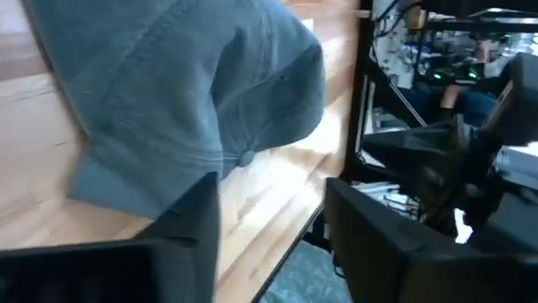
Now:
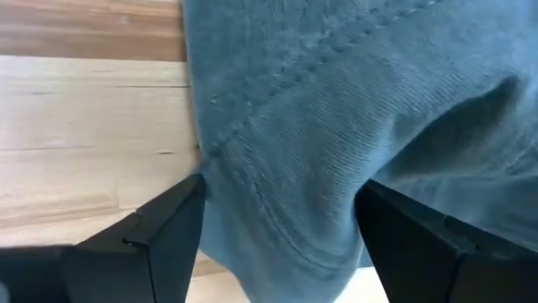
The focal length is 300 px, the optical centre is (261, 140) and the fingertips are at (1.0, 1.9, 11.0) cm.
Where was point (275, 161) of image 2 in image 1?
[148, 110]
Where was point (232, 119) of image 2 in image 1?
[106, 98]
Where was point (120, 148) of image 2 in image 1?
[22, 151]
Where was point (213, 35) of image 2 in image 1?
[71, 46]
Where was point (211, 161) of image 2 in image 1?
[98, 136]
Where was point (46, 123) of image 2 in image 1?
out of view
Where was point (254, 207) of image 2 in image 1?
[145, 145]
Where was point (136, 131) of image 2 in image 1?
[30, 134]
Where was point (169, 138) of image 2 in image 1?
[57, 132]
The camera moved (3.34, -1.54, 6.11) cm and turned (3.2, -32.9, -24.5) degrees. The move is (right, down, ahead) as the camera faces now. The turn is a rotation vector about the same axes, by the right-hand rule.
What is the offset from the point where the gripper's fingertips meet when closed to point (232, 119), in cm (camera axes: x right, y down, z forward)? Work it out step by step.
Same point in image 1: (106, 98)
Lens distortion: small
Without the rotation = (106, 98) rotated by (-3.2, 32.9, 24.5) degrees = (310, 99)
Disparity in x = 310 - 232 = 78 px
Pixels from centre = 310 - 261 = 49 px
Depth = (focal length · move right - pixels from centre · move ahead) / disparity = (300 · 3.34 - 49 · 6.11) / 78 = (1002 - 299.39) / 78 = 702.61 / 78 = 9.0 cm
Right of the camera = (x - centre x) · depth / focal length = (232 - 261) · 9.0 / 300 = -0.9 cm
Down from the camera = (y - centre y) · depth / focal length = (119 - 140) · 9.0 / 300 = -0.6 cm
Offset = (right, down, depth) - fingertips = (-0.9, -0.6, 9.0) - (1.0, 1.9, 11.0) = (-1.9, -2.5, -2.0) cm
If I closed now, would that point be between the fingertips? no
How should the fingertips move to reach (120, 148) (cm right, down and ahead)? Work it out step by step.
Same point in image 1: (22, 151)
Lens distortion: small
Without the rotation = (22, 151) rotated by (-3.2, 32.9, 24.5) degrees = (237, 117)
Disparity in x = 237 - 120 = 117 px
Pixels from centre = 237 - 261 = -24 px
Depth = (focal length · move right - pixels from centre · move ahead) / disparity = (300 · 3.34 - (-24) · 6.11) / 117 = (1002 - (-146.64)) / 117 = 1148.64 / 117 = 9.8 cm
Right of the camera = (x - centre x) · depth / focal length = (120 - 261) · 9.8 / 300 = -4.6 cm
Down from the camera = (y - centre y) · depth / focal length = (148 - 140) · 9.8 / 300 = 0.3 cm
Offset = (right, down, depth) - fingertips = (-4.6, 0.3, 9.8) - (1.0, 1.9, 11.0) = (-5.6, -1.6, -1.2) cm
If I closed now, would that point be between the fingertips? no
